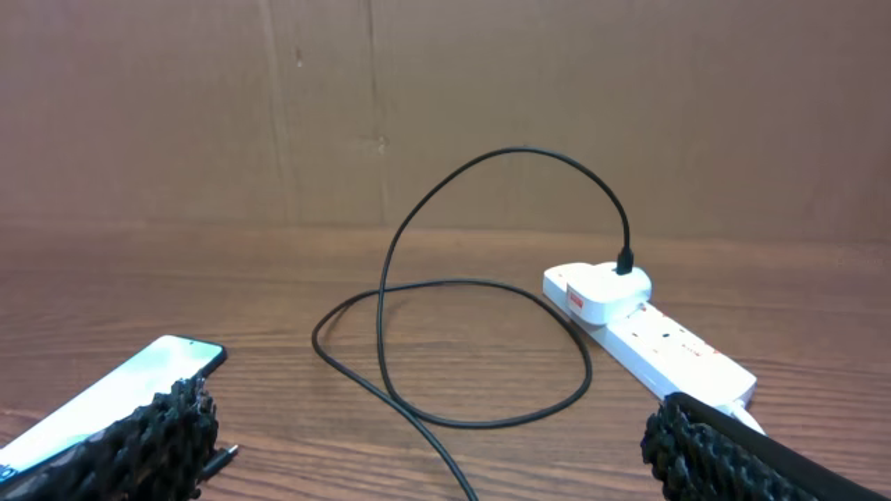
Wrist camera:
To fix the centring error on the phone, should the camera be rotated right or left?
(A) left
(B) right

(A)

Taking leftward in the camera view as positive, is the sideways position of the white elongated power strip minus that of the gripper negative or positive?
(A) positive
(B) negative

(B)

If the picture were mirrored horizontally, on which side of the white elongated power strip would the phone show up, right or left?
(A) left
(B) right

(B)

